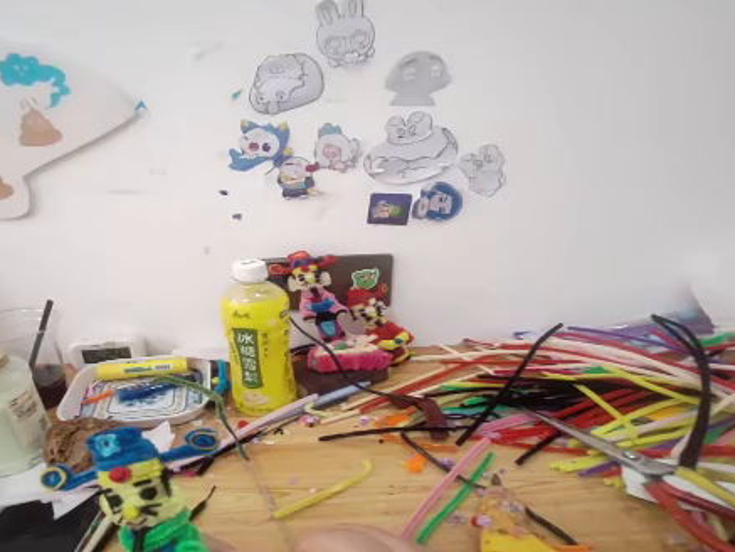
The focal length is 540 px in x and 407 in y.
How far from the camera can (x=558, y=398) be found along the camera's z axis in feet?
1.730

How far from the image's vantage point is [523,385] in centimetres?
53.1

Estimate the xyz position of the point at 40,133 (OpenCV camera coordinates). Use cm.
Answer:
(-31.1, -17.8, 47.6)

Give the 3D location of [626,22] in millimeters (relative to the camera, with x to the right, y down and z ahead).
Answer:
(228, -304, 540)

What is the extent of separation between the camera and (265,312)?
45.6 centimetres

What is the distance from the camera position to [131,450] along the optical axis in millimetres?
211

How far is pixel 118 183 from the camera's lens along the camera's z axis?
0.519 metres

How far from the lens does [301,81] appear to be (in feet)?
1.649

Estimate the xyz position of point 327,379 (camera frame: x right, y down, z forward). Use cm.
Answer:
(-4.6, 14.4, 54.5)

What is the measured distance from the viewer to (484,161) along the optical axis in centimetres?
57.7

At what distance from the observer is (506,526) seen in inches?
14.41

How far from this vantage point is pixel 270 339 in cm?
47.0

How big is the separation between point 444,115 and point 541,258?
23.4cm
